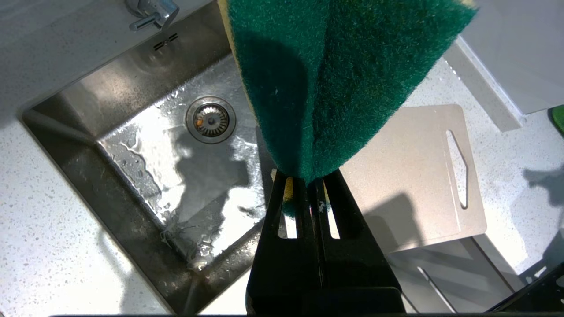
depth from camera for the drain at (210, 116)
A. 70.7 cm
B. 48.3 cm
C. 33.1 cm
A. 70.7 cm

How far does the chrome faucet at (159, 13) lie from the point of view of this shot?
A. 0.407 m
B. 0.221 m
A. 0.407 m

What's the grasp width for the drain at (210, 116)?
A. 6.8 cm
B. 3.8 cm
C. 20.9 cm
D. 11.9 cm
D. 11.9 cm

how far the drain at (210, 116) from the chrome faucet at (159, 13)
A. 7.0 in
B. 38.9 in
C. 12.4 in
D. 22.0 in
C. 12.4 in

